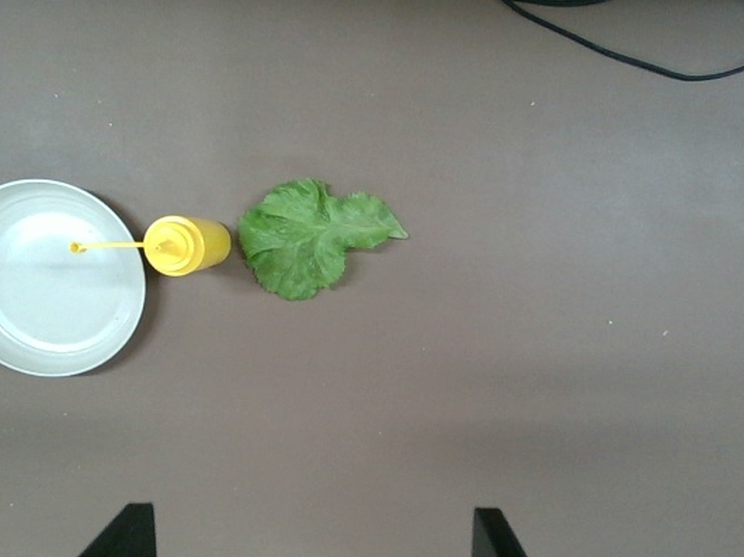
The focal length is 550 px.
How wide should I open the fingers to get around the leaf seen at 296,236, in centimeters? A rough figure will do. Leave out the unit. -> 14
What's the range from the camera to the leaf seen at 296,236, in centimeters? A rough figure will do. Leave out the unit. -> 55
